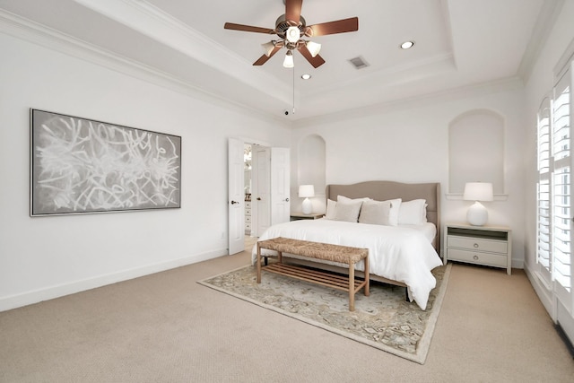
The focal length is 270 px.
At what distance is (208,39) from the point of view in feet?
11.0

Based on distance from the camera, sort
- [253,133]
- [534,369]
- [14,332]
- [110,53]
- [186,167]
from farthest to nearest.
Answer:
[253,133] > [186,167] > [110,53] > [14,332] > [534,369]

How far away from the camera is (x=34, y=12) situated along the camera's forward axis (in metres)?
2.48

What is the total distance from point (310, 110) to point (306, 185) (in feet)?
5.46

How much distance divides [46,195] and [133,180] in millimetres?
899

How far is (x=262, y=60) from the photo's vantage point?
120 inches

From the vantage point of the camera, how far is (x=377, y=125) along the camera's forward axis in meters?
5.26

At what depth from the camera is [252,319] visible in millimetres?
2412

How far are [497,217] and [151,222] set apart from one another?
5.20 m

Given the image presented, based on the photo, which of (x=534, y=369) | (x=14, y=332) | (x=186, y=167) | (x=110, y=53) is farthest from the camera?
(x=186, y=167)

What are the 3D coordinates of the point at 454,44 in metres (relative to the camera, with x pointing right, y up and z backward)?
(1.90, 1.67, -3.04)

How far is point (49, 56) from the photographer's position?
286 centimetres

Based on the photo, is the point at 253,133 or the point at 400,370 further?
the point at 253,133

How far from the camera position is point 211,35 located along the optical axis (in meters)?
3.27

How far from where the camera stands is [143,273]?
365 centimetres

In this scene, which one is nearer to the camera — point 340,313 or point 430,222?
point 340,313

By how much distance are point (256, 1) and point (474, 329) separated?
3.58 m

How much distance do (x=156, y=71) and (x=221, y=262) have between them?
9.82ft

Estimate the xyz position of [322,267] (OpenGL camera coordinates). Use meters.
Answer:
(0.45, -0.97, -3.38)

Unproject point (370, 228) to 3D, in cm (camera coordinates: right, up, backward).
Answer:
(110, -48, -351)

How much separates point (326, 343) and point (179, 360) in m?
1.06

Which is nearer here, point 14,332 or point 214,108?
point 14,332

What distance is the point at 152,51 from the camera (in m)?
3.16
